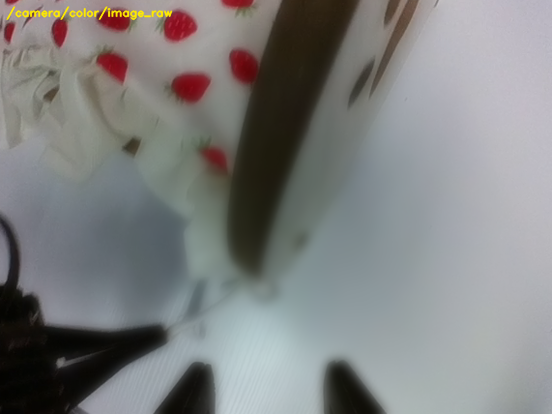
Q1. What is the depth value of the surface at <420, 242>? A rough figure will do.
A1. Around 11 in.

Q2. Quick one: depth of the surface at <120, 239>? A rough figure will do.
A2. Around 11 in.

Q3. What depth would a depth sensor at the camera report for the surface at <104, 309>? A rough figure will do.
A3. Around 11 in.

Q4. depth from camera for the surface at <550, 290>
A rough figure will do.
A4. Around 10 in.

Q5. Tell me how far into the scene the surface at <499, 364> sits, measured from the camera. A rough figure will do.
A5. Around 10 in.

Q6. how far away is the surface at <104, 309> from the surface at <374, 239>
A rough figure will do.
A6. Around 10 in.

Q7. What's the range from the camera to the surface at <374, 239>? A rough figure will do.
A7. Around 11 in.

